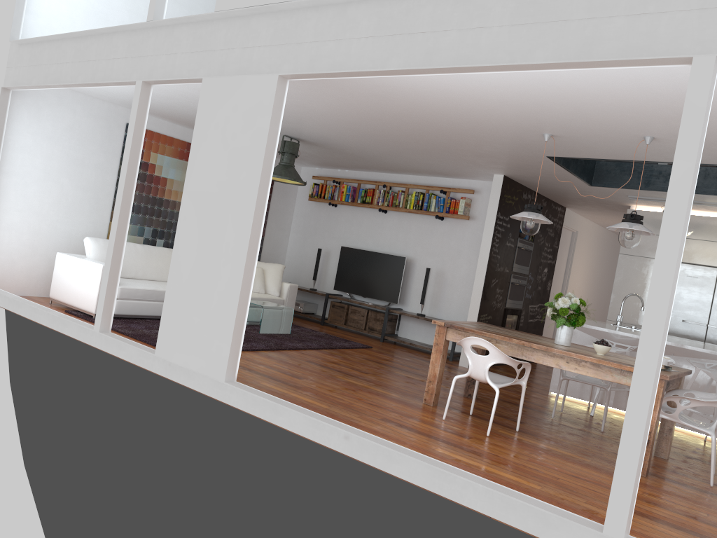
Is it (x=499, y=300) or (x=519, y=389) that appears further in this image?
(x=499, y=300)

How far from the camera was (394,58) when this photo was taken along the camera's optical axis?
12.2 ft

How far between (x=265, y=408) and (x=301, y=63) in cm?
230

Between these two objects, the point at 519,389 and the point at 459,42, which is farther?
the point at 519,389

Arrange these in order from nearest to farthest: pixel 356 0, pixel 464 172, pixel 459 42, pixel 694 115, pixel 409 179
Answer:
1. pixel 694 115
2. pixel 459 42
3. pixel 356 0
4. pixel 464 172
5. pixel 409 179

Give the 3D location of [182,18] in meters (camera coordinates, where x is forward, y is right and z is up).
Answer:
(4.84, -1.37, 1.95)

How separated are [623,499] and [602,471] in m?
1.76

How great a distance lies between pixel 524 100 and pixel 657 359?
2.53 m

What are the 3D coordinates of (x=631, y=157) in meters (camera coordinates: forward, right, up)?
(5.72, 2.52, 1.03)

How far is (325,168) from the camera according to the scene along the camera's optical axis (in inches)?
408

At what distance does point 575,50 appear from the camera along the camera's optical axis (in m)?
3.06

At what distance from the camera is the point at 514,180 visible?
8157mm

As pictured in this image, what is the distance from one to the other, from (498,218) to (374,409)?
12.9 ft

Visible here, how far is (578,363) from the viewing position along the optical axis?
15.4 ft

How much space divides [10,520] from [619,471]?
23.1 feet

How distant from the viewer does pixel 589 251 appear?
11.2m

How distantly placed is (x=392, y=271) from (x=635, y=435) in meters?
6.60

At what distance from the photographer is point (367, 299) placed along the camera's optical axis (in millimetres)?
9651

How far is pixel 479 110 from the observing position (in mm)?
5054

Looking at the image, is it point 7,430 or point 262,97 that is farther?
point 7,430

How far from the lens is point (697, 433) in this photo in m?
6.13

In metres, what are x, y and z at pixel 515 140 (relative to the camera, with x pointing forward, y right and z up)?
(5.88, 1.49, 1.22)

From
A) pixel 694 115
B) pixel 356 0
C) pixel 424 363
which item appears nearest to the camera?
pixel 694 115
